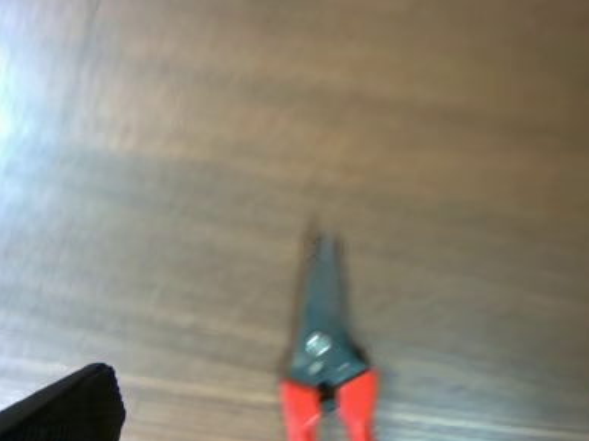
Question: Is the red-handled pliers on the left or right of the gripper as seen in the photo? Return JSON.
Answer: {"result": "left"}

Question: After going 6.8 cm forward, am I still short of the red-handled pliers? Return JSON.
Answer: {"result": true}

